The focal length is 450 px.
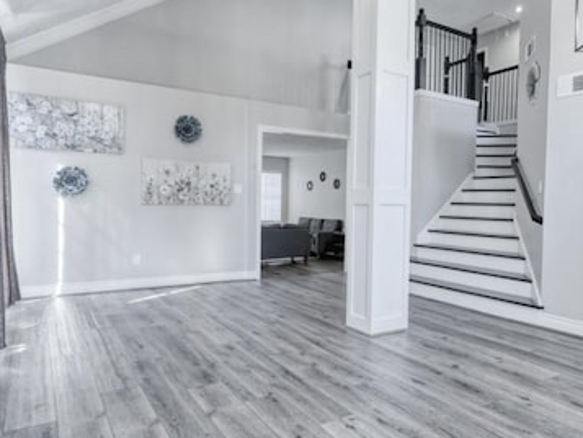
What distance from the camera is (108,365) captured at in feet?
10.7

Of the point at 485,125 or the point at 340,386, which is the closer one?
the point at 340,386

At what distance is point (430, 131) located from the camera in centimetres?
613

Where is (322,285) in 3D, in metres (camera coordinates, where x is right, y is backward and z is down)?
(0.45, -6.31, 0.93)

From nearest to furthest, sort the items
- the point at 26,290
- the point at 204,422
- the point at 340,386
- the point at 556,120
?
the point at 204,422
the point at 340,386
the point at 556,120
the point at 26,290

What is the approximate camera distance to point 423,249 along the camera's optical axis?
579 centimetres

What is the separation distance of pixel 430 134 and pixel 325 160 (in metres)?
4.90

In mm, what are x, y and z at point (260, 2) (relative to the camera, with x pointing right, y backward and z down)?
(-457, -6982, -3343)

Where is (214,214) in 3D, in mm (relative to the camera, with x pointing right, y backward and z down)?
(-1074, -6544, -59)

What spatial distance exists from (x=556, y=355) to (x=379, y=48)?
2.85m

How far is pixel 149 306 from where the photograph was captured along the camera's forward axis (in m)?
5.05

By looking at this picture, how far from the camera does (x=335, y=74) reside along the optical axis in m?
7.72

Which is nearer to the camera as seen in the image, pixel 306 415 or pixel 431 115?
pixel 306 415

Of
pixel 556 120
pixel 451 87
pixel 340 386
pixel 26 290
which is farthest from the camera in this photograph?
pixel 451 87

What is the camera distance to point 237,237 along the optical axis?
21.9 feet

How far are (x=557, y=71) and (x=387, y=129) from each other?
5.57ft

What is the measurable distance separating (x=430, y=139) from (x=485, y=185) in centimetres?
99

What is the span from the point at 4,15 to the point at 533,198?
5555 mm

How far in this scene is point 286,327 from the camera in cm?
417

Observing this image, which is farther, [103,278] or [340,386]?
[103,278]

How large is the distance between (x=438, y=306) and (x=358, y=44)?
2.88 metres

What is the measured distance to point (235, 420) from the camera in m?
2.41

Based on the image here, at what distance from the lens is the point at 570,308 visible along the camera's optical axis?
3.87 meters
